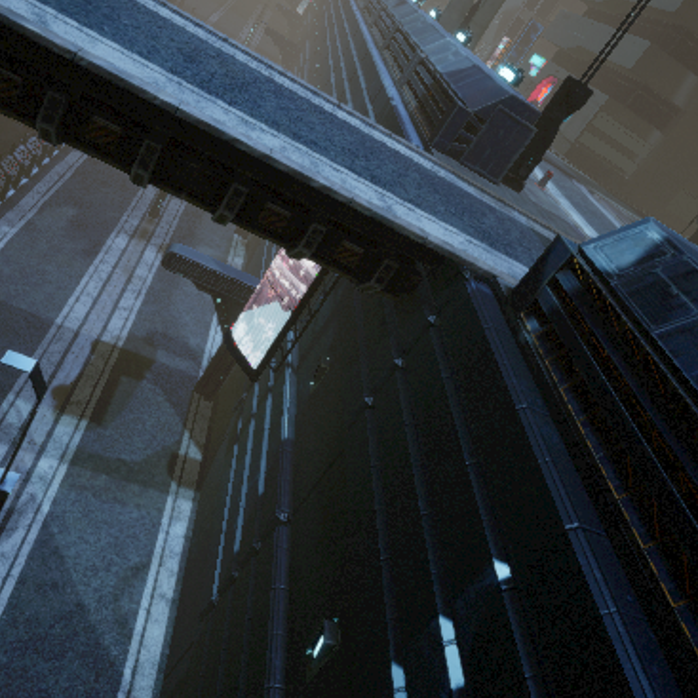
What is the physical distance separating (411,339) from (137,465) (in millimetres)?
11849

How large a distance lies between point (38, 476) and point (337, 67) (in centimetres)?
2198

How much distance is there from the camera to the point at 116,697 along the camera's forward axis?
14.5 meters

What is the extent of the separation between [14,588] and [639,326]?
1447 cm

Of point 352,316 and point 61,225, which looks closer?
point 352,316

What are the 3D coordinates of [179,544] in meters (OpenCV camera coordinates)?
(-4.47, 5.05, 17.65)

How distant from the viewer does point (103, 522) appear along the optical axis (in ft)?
55.7

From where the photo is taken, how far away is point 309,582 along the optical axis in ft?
33.8

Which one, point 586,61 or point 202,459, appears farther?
point 586,61

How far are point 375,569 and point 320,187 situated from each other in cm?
496

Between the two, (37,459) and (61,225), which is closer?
(37,459)

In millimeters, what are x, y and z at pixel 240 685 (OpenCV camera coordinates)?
(-1658, 5157, 10684)

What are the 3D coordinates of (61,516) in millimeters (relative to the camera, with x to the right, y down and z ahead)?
(-7107, 3993, 16503)

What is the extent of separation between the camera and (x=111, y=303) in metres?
22.8

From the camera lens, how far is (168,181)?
9379mm

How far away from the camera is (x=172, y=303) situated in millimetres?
24692

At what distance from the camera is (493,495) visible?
6.92 metres

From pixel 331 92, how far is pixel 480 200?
57.6ft

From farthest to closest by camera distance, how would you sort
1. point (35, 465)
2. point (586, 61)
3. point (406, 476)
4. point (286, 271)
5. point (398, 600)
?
1. point (586, 61)
2. point (286, 271)
3. point (35, 465)
4. point (406, 476)
5. point (398, 600)

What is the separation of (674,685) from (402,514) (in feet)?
12.5

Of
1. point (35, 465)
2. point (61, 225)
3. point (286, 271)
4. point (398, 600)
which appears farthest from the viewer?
point (61, 225)

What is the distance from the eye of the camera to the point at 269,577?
11.3m

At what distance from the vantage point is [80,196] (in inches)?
1047
